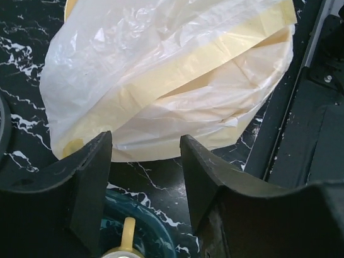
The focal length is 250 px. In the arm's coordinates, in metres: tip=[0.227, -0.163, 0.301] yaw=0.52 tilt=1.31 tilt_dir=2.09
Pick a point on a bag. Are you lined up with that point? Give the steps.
Bag: pixel (167, 37)
Where the gripper would land, going straight down: (145, 194)
Gap right in the image ≈ 0.017 m
Gap up in the image ≈ 0.102 m
Image right, in the arm's axes = (cos(yaw), sin(yaw)) = (cos(0.52), sin(0.52)) = (0.868, 0.497)
Image up, in the arm's axes = (-sin(yaw), cos(yaw)) = (-0.497, 0.868)
Move = gap right × image right + gap up × image up = 0.017 × (0.868, 0.497) + 0.102 × (-0.497, 0.868) = (-0.036, 0.097) m
Goal = tip + move = (0.227, -0.163) + (-0.036, 0.097) = (0.191, -0.066) m
Length of the move = √((-0.036)² + 0.097²) = 0.103 m
Lined up (within 0.02 m)? 0.103 ≥ 0.02, so no
